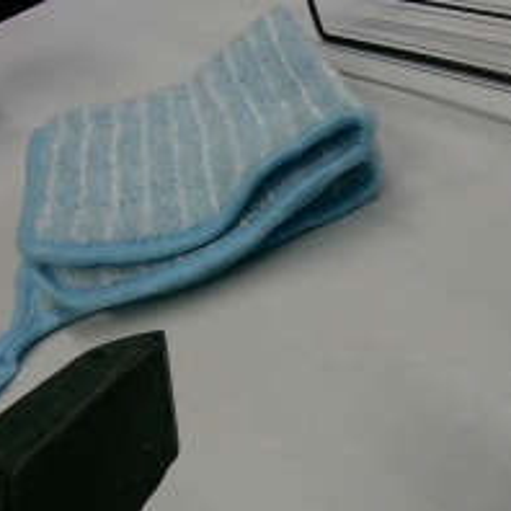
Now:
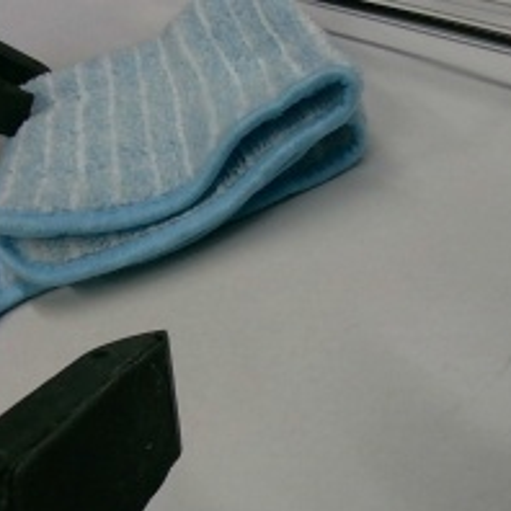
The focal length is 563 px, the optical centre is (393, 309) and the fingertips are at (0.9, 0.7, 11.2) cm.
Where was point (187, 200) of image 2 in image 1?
[212, 232]
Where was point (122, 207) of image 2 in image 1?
[152, 239]
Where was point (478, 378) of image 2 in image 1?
[487, 400]
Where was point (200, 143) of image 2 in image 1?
[225, 180]
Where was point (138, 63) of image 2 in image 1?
[170, 104]
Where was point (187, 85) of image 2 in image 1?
[214, 125]
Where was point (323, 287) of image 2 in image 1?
[340, 315]
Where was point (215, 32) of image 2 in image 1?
[242, 77]
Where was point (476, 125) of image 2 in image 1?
[484, 160]
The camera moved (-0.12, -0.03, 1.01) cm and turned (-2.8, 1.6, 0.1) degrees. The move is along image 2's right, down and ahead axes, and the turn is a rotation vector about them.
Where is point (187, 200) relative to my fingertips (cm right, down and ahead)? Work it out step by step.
In image 1: (212, 232)
Lens distortion: small
Without the rotation = (212, 232) rotated by (2.8, -1.6, -0.1) degrees = (193, 203)
Disparity in x = 193 - 187 = 6 px, too small to triangulate
Estimated depth: about 19.3 cm
Right of the camera = (x - centre x) * depth / focal length = (187 - 393) * 19.3 / 563 = -7.1 cm
Down from the camera = (y - centre y) * depth / focal length = (200 - 309) * 19.3 / 563 = -3.7 cm
Offset = (right, down, depth) - fingertips = (-7.1, -3.7, 19.3) - (0.9, 0.7, 11.2) = (-8.0, -4.4, 8.1) cm
If I closed now, would that point be between the fingertips? no
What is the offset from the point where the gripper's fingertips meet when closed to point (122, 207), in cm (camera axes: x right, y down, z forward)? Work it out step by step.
In image 1: (152, 239)
Lens distortion: small
Without the rotation = (152, 239) rotated by (2.8, -1.6, -0.1) degrees = (131, 210)
Disparity in x = 131 - 122 = 9 px, too small to triangulate
Estimated depth: about 19.1 cm
Right of the camera = (x - centre x) * depth / focal length = (122 - 393) * 19.1 / 563 = -9.2 cm
Down from the camera = (y - centre y) * depth / focal length = (207 - 309) * 19.1 / 563 = -3.5 cm
Offset = (right, down, depth) - fingertips = (-9.2, -3.5, 19.1) - (0.9, 0.7, 11.2) = (-10.1, -4.2, 7.9) cm
If I closed now, would that point be between the fingertips? no
